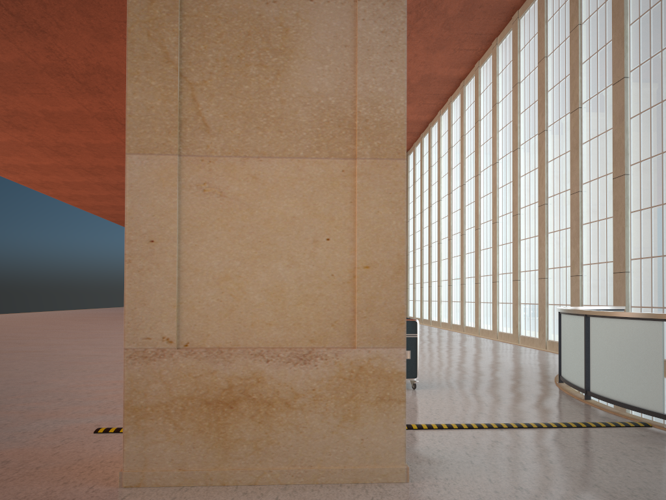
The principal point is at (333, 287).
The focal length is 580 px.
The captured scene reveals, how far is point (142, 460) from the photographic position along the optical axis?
6.09 m

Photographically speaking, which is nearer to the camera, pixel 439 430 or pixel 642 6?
pixel 439 430

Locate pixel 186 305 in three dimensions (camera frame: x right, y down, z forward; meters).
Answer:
(-1.57, 0.18, 6.17)

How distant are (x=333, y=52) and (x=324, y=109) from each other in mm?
635

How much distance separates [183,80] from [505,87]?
30.5 meters

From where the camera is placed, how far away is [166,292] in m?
6.13

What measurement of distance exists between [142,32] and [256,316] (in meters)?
3.27

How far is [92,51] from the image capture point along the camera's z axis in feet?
118

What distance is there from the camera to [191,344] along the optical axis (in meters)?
6.17

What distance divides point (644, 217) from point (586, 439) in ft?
46.8

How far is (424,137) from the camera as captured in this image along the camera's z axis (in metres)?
53.2

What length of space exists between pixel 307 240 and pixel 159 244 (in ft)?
5.19

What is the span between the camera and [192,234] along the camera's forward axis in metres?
6.19

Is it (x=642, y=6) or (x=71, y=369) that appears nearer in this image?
(x=71, y=369)

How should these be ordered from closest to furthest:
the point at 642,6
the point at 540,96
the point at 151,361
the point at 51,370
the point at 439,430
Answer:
the point at 151,361 < the point at 439,430 < the point at 51,370 < the point at 642,6 < the point at 540,96

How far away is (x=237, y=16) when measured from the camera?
20.5 ft

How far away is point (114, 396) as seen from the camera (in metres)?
11.5

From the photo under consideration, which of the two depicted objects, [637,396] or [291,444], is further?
[637,396]

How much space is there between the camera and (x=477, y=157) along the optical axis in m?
37.5

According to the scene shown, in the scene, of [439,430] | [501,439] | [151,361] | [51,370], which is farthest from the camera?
[51,370]

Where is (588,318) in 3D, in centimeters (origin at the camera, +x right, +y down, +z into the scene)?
(499, 60, 1123)

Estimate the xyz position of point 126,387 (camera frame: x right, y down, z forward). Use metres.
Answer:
(-2.19, 1.05, 6.09)

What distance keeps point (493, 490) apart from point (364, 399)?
1.63m
